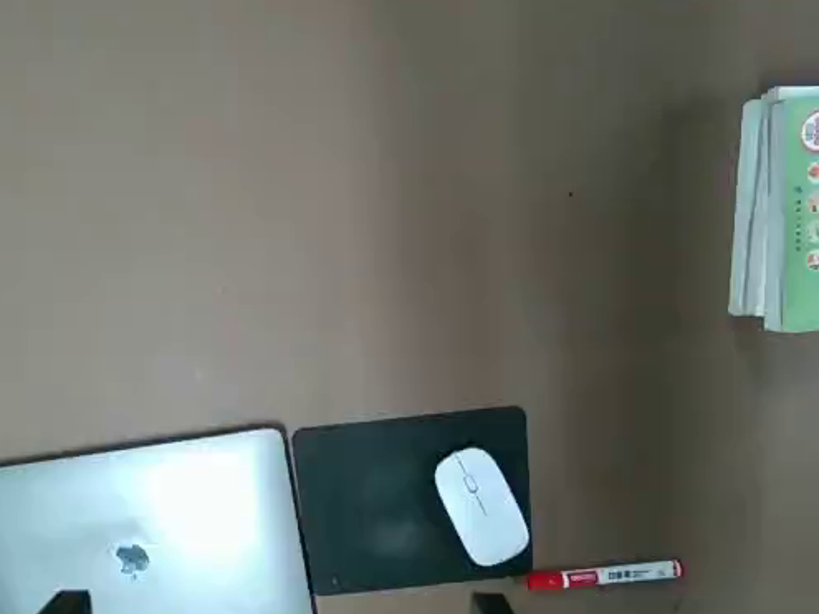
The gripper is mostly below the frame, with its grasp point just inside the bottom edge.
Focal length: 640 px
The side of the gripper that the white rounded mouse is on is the right.
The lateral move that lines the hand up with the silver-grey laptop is 12.9 centimeters left.
